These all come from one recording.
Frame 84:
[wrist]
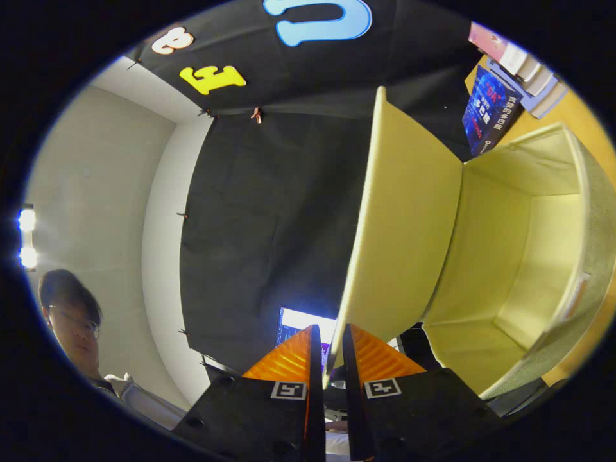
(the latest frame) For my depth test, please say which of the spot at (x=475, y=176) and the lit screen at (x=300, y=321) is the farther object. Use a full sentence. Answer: Comparing the spot at (x=475, y=176) with the lit screen at (x=300, y=321), the object at greater depth is the lit screen at (x=300, y=321).
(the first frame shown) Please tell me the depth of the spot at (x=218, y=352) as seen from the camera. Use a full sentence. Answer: Relative to the camera, the spot at (x=218, y=352) sits at a depth of 135.3 cm.
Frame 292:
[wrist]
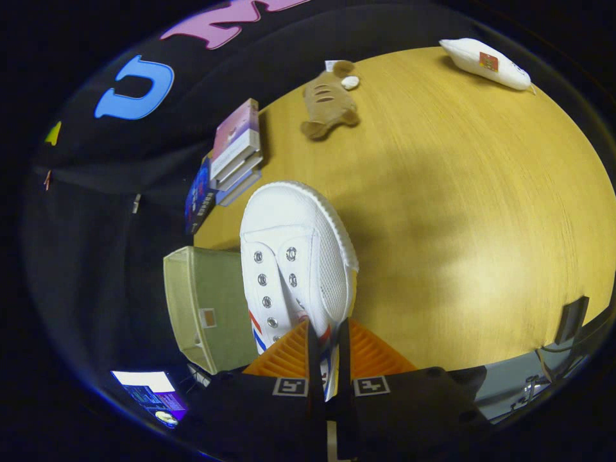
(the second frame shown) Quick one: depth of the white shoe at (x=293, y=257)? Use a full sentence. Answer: The white shoe at (x=293, y=257) lies at roughly 13.4 cm from the camera.
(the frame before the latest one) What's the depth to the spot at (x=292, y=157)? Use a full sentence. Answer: Seen from the camera, the spot at (x=292, y=157) lies at a depth of 109.9 cm.
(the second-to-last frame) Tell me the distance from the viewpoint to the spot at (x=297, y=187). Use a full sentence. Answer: The distance from the camera to the spot at (x=297, y=187) is 108.2 cm.
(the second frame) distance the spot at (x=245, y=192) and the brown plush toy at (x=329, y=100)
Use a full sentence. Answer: The spot at (x=245, y=192) and the brown plush toy at (x=329, y=100) sit about 33.2 cm from each other.
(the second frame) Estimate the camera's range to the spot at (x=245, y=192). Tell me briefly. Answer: The depth of the spot at (x=245, y=192) is 53.5 cm.
